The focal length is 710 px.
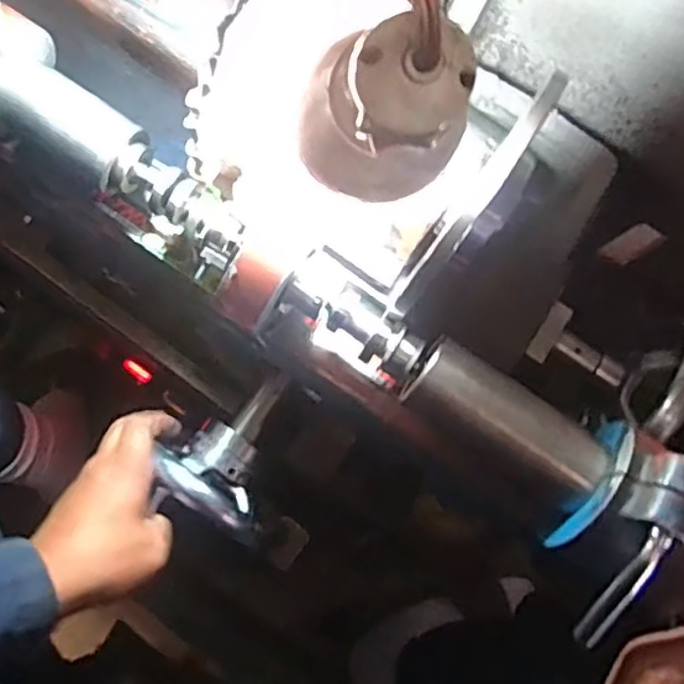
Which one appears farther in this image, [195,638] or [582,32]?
[195,638]

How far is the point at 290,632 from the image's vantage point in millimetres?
887

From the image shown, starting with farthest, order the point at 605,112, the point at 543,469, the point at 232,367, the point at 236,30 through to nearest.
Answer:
the point at 605,112
the point at 232,367
the point at 543,469
the point at 236,30

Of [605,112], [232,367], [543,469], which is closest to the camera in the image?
[543,469]

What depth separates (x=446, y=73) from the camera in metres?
0.18

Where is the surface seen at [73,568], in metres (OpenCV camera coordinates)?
(-0.166, 0.137, 0.437)

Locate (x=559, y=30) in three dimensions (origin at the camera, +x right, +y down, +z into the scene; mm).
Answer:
(196, -285, 640)

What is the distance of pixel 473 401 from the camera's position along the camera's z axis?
404 mm

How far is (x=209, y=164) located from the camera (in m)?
0.37

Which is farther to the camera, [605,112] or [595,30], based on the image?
[605,112]

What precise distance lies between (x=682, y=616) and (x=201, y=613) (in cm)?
65.6

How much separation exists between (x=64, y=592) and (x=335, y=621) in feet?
1.68

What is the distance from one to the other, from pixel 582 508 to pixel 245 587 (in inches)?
23.83

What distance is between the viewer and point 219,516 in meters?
0.52

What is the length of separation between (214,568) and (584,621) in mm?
622

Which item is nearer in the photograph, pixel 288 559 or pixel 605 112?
pixel 605 112

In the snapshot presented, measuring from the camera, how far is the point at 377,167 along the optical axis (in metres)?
0.28

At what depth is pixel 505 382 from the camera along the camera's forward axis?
0.42m

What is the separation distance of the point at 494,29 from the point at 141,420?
0.50m

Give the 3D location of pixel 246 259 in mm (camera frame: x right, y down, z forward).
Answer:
(-54, -47, 388)

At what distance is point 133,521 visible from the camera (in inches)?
18.43

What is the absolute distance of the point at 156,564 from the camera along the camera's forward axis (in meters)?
0.47

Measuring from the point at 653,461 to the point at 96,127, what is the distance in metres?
0.36
